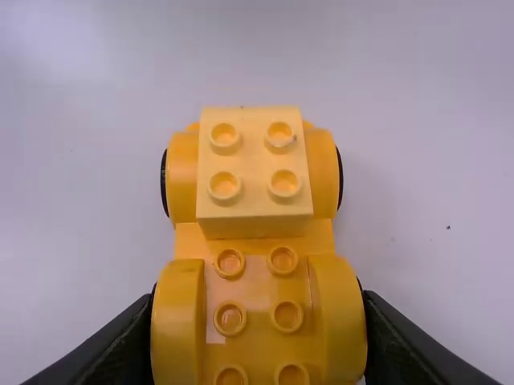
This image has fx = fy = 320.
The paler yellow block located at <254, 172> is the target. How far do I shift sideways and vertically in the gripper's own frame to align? 2 millimeters left, 40 millimeters up.
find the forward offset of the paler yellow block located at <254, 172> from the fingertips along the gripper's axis 13 millimeters.
